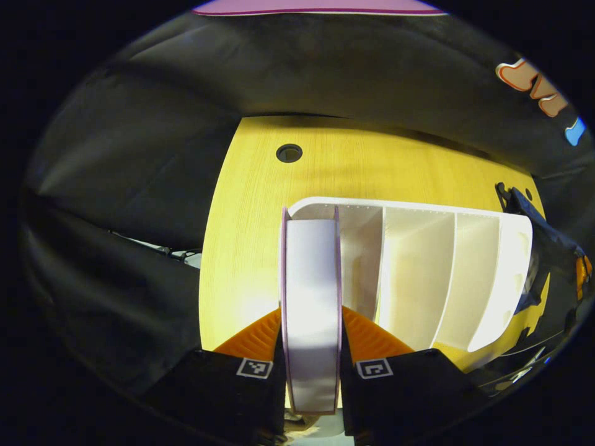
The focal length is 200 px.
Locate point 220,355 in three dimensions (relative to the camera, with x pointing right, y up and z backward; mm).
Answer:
(-39, -71, -69)

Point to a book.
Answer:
(311, 279)

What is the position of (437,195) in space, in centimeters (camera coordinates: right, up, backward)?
(31.9, 7.4, -36.8)

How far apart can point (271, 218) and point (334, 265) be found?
0.899 ft

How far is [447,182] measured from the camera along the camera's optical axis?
0.373 m

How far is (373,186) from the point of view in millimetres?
385

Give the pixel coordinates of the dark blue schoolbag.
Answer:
[550, 248]

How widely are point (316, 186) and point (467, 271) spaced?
0.330 meters

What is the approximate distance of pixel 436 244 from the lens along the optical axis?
18.6 centimetres

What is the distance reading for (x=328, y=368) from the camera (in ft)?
0.277

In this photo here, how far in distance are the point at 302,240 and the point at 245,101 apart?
1.058 ft

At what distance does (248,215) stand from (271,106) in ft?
0.794

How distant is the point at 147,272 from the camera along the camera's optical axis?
17.65 inches

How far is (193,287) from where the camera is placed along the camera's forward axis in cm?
65.3

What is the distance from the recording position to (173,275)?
557 millimetres

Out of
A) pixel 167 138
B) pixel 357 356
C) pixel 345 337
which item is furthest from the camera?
pixel 167 138

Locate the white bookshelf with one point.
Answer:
(413, 273)

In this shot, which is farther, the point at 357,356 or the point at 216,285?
the point at 216,285

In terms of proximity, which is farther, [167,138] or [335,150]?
[335,150]

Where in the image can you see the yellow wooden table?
[253, 217]

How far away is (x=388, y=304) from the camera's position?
289 mm
